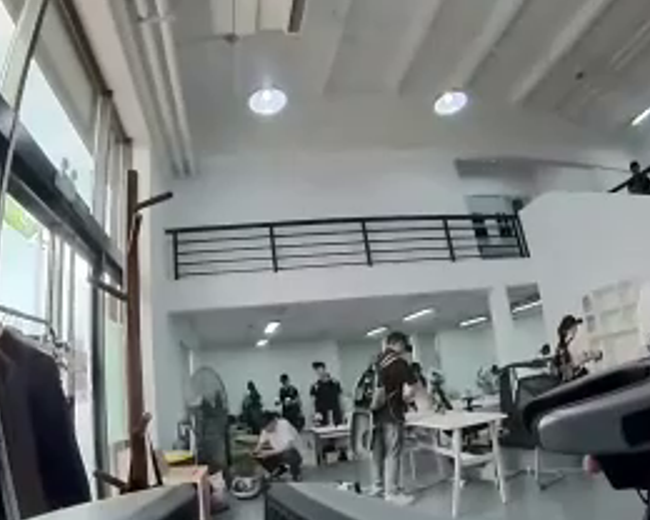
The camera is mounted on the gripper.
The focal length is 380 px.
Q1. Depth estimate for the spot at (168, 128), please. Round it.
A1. 483cm

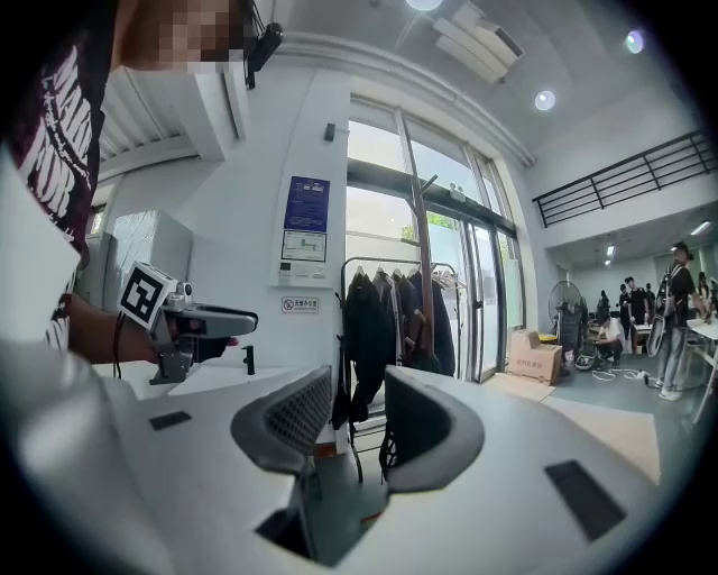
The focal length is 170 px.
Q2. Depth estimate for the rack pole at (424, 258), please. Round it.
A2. 58cm

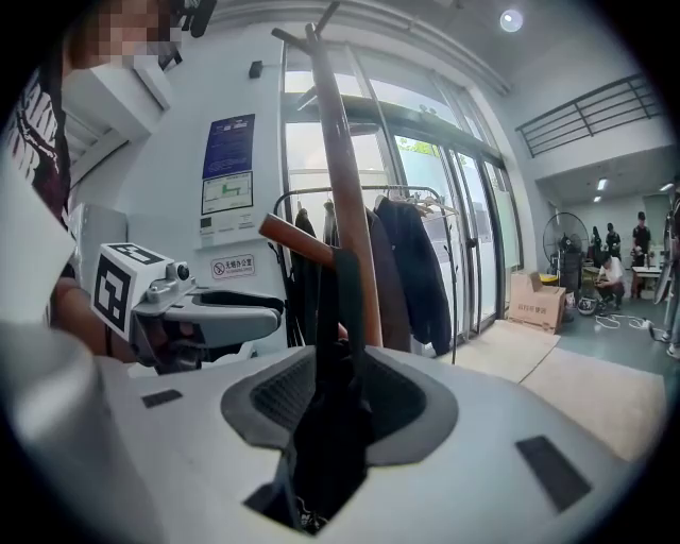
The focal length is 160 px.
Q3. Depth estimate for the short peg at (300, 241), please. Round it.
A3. 13cm

